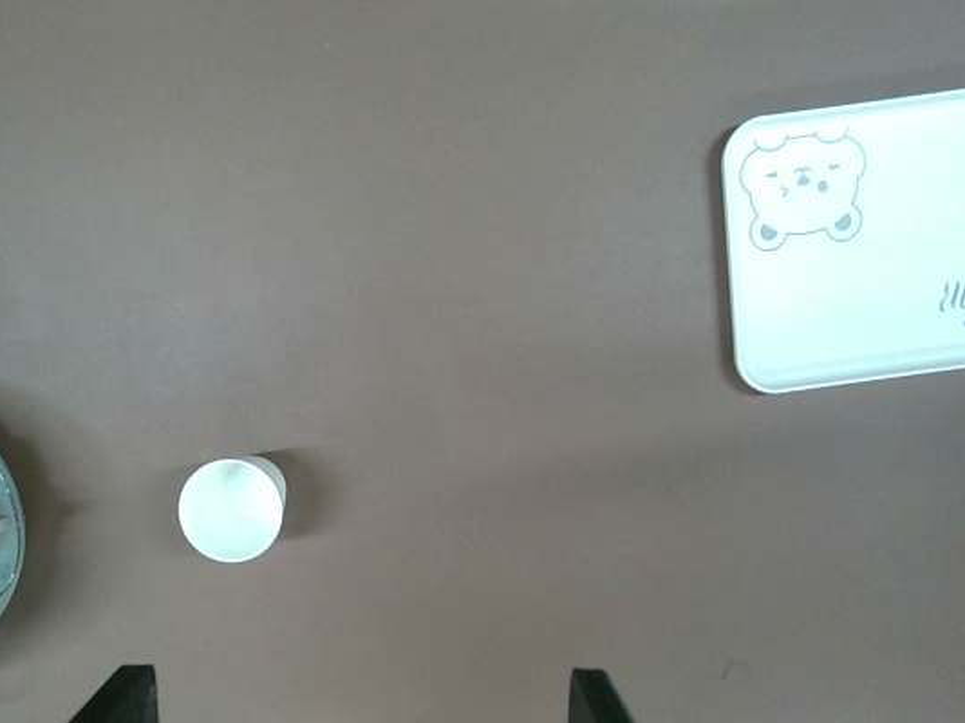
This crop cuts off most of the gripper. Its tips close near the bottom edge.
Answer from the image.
- left/right shift for the cup at column 230, row 510: Left 11.9 cm.
- forward gap from the fingertips along the gripper's pointing direction to the cup at column 230, row 510: 34.5 cm.
